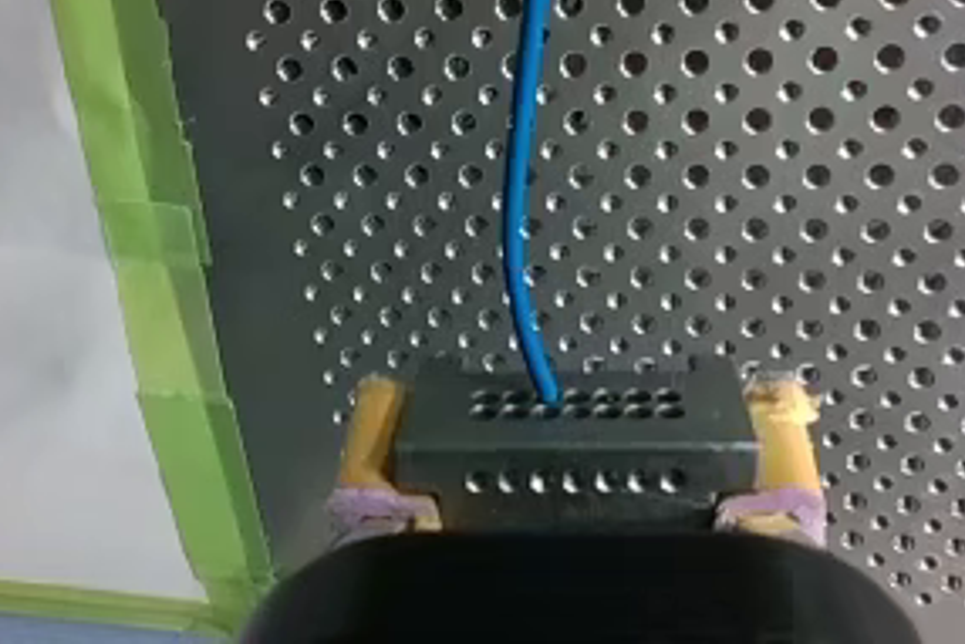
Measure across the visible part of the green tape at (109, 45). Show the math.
Actual size ≈ 3.8 cm
Opposite edges: (105, 234), (200, 213)
Apparent size = √((200 - 105)² + (234 - 213)²) = 97 px
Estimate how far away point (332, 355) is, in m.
0.409
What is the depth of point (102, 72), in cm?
35.2
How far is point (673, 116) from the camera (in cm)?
33.7
